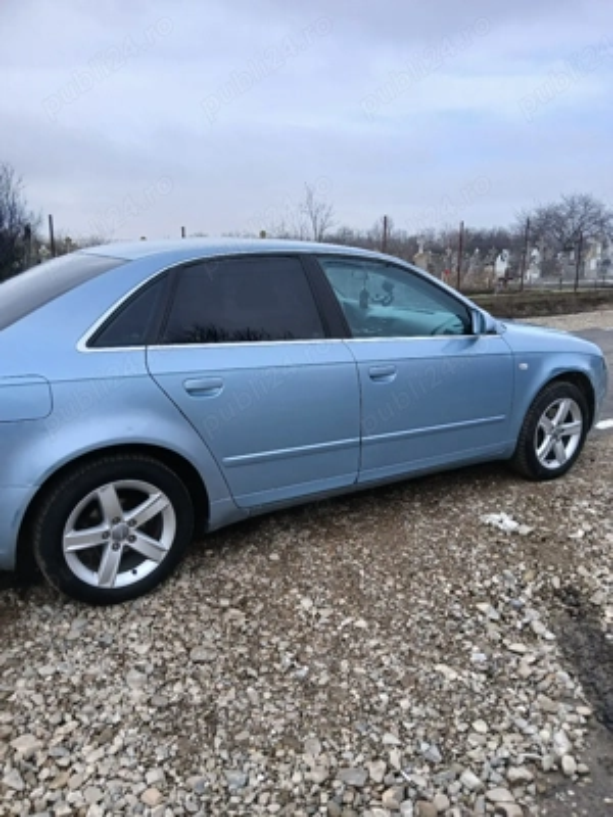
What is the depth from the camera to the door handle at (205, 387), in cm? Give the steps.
Edges: (184, 388), (223, 386)
Real span across the line of sight ≈ 15.4 cm
Span in the image = √((223 - 184)² + (388 - 386)²) = 39 px
Focal length ≈ 610 px
Distance from the camera = focal length × real span / span in the image = 610 × 15.4 / 39 = 240.9 cm
